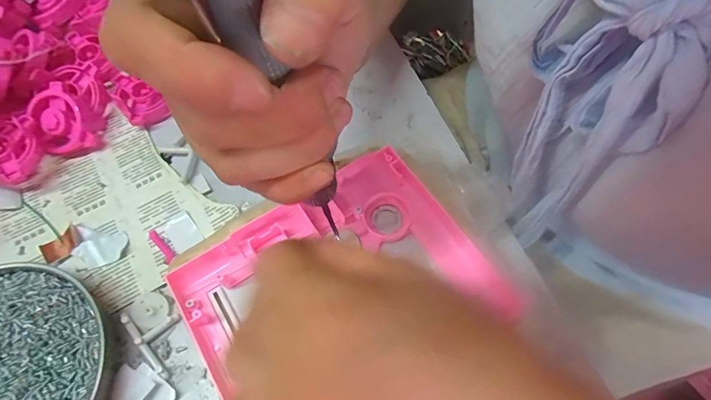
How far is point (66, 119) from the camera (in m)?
0.305
